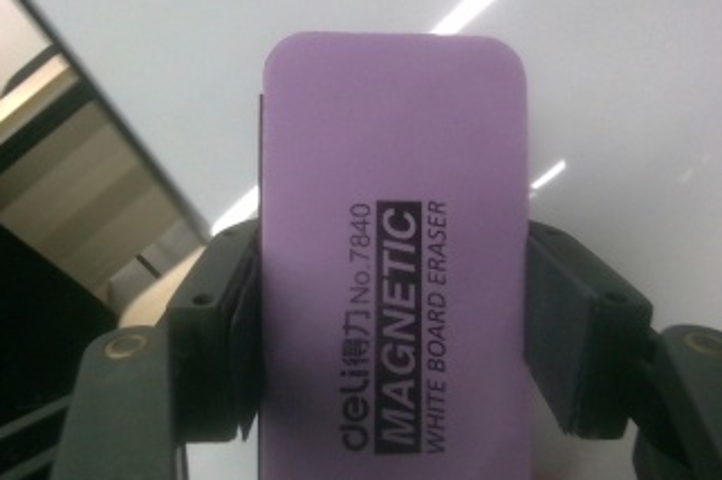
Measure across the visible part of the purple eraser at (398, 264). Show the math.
True size ≈ 4.6 cm
Edge pixels: (263, 264), (523, 264)
Apparent size = 523 - 263 = 260 px
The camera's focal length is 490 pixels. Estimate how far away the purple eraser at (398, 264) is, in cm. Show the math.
Depth = focal length · true size / apparent size = 490 · 4.6 / 260 = 8.7 cm
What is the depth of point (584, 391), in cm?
6.8
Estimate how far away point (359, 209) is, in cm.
8.4
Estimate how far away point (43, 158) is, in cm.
136.2
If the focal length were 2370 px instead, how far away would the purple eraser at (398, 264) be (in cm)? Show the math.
Depth = focal length · true size / apparent size = 2370 · 4.6 / 260 = 41.9 cm
